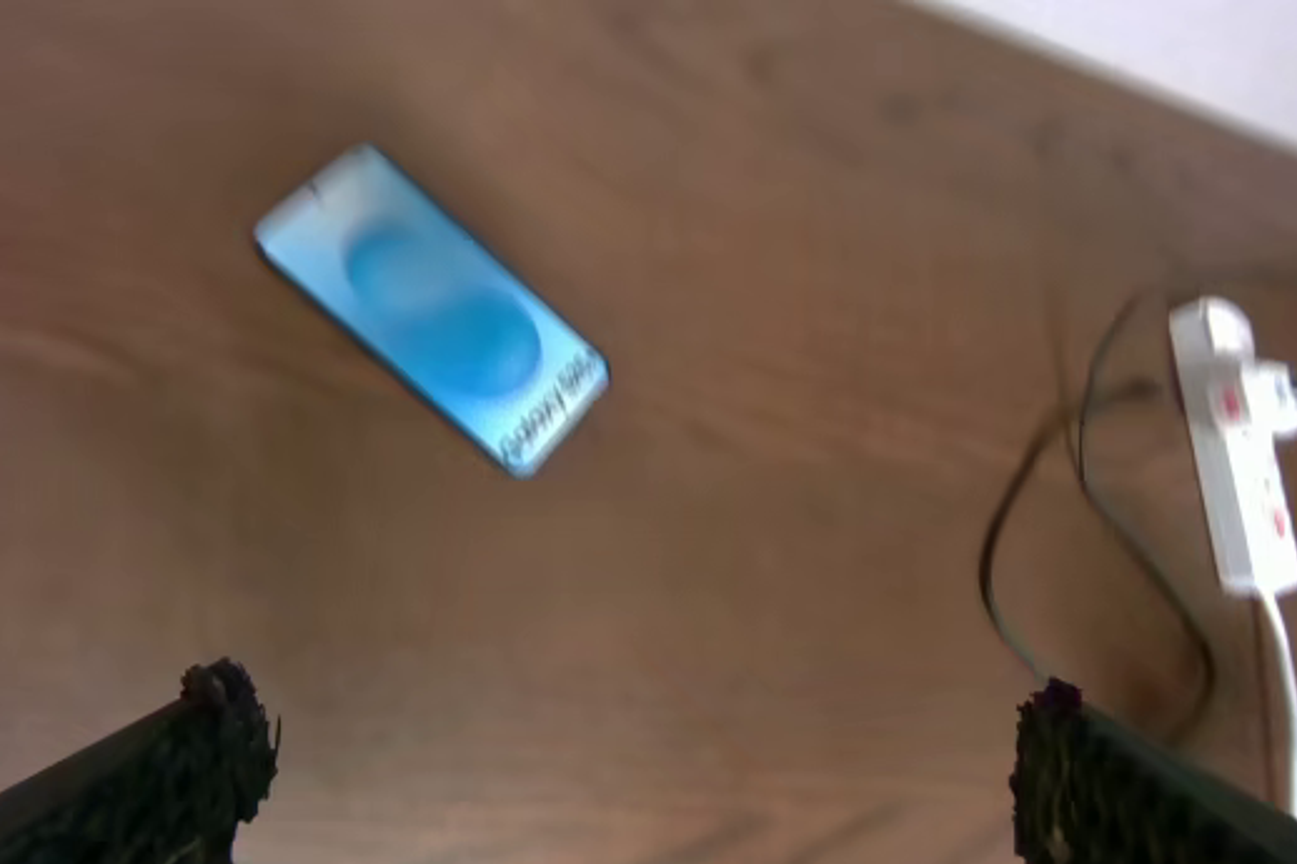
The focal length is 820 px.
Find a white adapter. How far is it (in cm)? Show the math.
Pixel: (1248, 409)
Endpoints: (1227, 302), (1285, 591)
Size in the image = sqrt((1285 - 1227)^2 + (591 - 302)^2) = 295 px
Actual size ≈ 20.6 cm
Distance from the camera = focal length * actual size / size in the image = 820 * 20.6 / 295 = 57.3 cm
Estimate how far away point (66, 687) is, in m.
0.286
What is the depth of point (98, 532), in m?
0.301
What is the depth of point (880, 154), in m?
0.525
